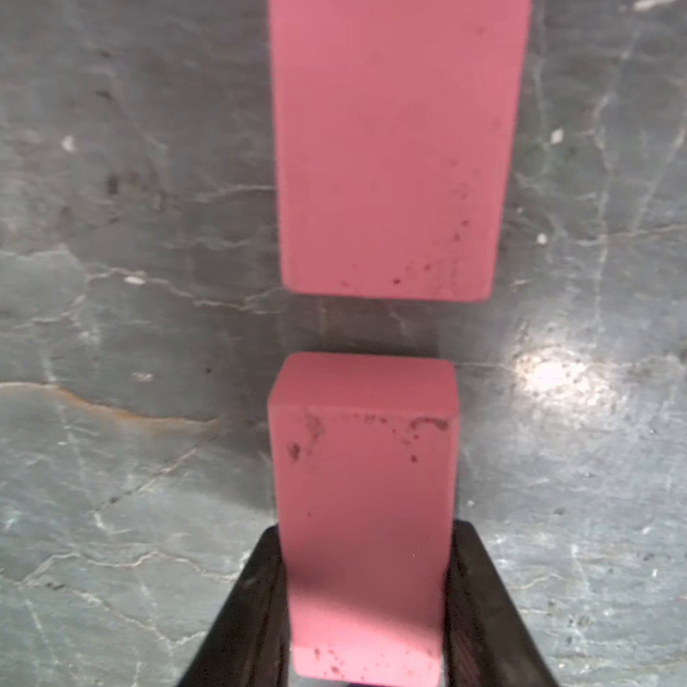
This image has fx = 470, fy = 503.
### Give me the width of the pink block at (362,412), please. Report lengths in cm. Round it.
3 centimeters

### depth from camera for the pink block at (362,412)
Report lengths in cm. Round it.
7 centimeters

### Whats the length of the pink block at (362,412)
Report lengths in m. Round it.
0.06 meters

